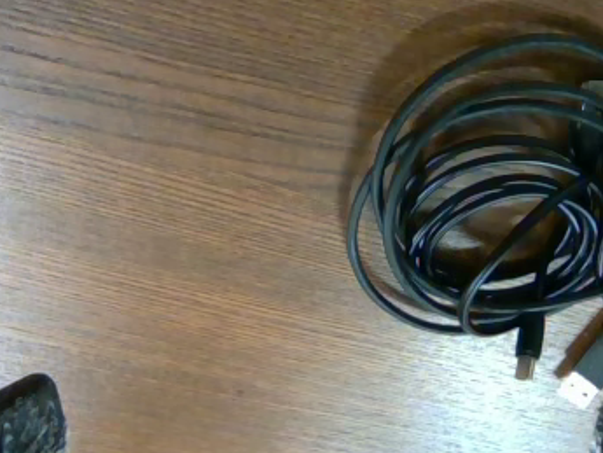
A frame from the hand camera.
The left/right gap between the gripper fingers and the small plug seen at (532, 329) measures sixty-nine millimetres right.
The forward distance from the fingertips along the approach axis to the small plug seen at (532, 329) is ninety-seven millimetres.
